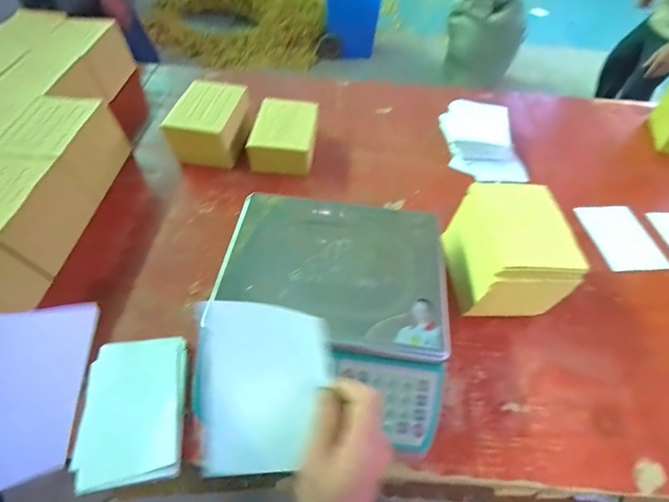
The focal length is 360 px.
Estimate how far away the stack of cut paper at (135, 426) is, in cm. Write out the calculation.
Edge pixels: (128, 341), (127, 485)
True size ≈ 18.6 cm
Apparent size = √((128 − 127)² + (485 − 341)²) = 144 px
Depth = focal length × true size / apparent size = 360 × 18.6 / 144 = 46.5 cm
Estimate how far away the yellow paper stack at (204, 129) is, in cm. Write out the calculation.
Edge pixels: (161, 129), (247, 129)
True size ≈ 17.8 cm
Apparent size = 247 − 161 = 86 px
Depth = focal length × true size / apparent size = 360 × 17.8 / 86 = 74.5 cm
